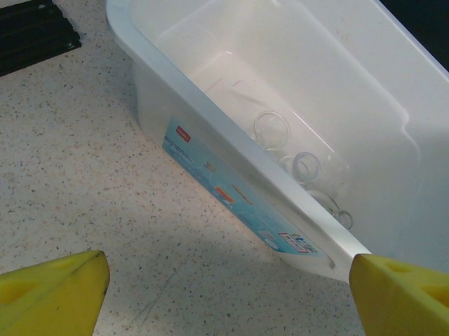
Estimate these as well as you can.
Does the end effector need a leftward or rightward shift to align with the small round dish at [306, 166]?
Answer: right
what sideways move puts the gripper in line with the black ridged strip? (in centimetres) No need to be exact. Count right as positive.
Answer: -22
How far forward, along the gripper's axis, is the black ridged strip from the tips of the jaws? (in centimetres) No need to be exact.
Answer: 27
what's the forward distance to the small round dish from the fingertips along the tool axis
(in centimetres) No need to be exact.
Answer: 28
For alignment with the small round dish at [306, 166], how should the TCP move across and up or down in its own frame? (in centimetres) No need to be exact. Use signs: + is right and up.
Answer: 11, -10
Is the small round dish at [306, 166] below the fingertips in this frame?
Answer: no
